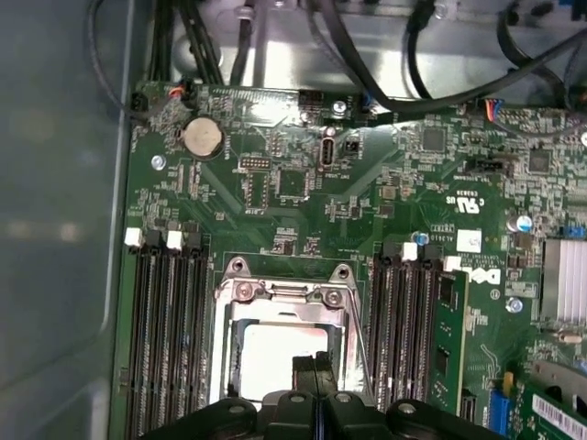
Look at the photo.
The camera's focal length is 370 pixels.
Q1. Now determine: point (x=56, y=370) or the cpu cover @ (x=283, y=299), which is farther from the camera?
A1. The farther one is the cpu cover @ (x=283, y=299).

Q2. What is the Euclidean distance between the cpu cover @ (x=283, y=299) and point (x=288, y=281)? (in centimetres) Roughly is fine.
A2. The distance is about 1 cm.

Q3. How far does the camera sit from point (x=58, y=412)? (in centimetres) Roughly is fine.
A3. Approximately 15 cm.

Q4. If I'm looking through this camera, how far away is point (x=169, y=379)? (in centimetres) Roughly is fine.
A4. About 19 cm.

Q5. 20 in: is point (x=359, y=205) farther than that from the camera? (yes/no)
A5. no

